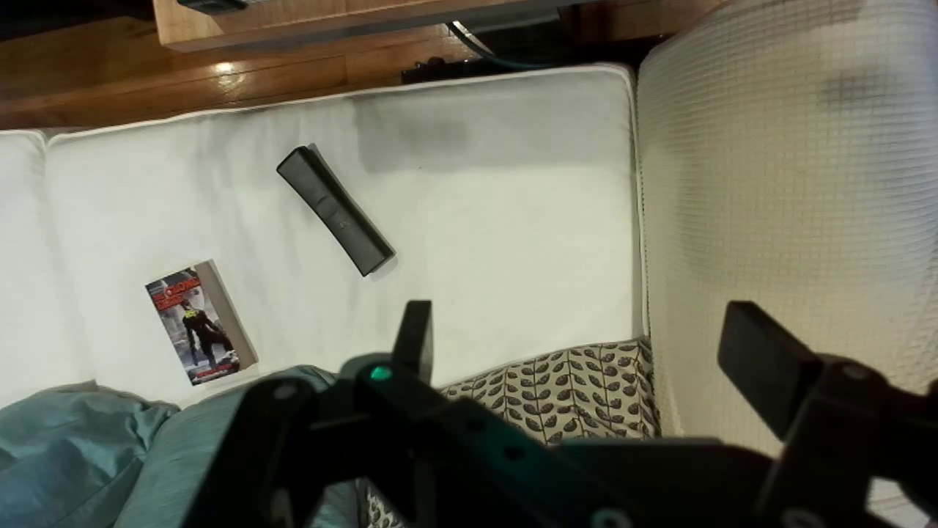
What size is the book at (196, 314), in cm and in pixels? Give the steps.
Actual span: about 17.2 cm
Edges: (177, 271), (225, 375)
Span in the image = sqrt((225 - 177)^2 + (375 - 271)^2) = 115 px
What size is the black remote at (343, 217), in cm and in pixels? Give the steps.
Actual span: about 19.3 cm
Edges: (291, 152), (381, 265)
Span in the image = sqrt((381 - 291)^2 + (265 - 152)^2) = 144 px
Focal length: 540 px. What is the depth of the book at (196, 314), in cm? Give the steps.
Distance from the camera = focal length * actual span / span in the image = 540 * 17.2 / 115 = 80.8 cm
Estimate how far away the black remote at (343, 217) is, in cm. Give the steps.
Distance from the camera = focal length * actual span / span in the image = 540 * 19.3 / 144 = 72.4 cm
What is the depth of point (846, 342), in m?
0.445
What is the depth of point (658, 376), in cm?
66.6
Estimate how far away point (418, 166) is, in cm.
70.9
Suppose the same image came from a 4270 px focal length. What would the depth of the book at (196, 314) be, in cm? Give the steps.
Distance from the camera = focal length * actual span / span in the image = 4270 * 17.2 / 115 = 638.6 cm
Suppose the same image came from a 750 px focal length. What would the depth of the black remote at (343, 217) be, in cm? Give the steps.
Distance from the camera = focal length * actual span / span in the image = 750 * 19.3 / 144 = 100.5 cm
